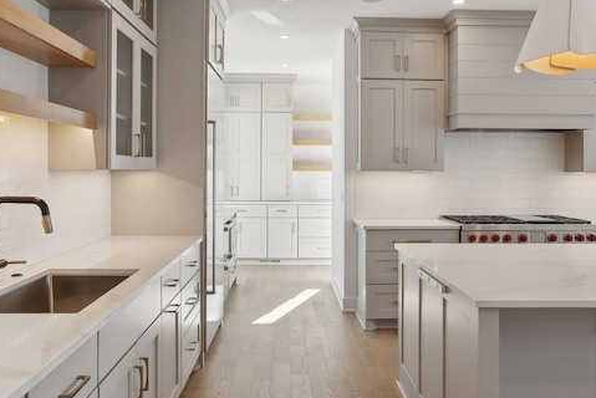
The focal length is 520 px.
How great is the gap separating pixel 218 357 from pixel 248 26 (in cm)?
282

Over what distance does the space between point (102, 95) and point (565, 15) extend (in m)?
2.10

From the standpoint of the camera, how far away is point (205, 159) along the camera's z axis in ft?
11.2

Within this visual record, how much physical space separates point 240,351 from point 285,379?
1.99ft

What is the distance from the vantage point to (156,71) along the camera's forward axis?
3351 mm

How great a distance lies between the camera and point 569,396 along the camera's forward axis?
1.97m

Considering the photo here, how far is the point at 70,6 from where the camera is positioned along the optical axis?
242 centimetres

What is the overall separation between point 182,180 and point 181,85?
63cm

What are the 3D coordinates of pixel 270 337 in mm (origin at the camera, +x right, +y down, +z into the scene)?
(-213, 1080, 4130)

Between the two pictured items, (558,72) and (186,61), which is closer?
(558,72)

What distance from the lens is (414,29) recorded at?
4425mm

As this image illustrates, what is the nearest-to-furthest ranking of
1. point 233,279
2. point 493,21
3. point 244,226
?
point 493,21, point 233,279, point 244,226

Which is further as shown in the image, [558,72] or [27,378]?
[558,72]

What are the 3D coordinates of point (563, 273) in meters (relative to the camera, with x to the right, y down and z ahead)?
(1.10, 0.31, 2.19)

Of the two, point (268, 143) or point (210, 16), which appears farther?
point (268, 143)

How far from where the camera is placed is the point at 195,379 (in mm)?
3311

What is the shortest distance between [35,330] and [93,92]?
4.60 feet

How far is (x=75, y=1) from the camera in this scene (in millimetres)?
2343

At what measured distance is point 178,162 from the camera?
343 centimetres

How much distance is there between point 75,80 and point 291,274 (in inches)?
174

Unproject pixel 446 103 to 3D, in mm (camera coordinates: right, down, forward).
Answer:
(1286, -828, 4493)

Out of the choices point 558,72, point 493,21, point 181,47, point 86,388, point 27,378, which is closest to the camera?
point 27,378

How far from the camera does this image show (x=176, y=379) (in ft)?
9.02
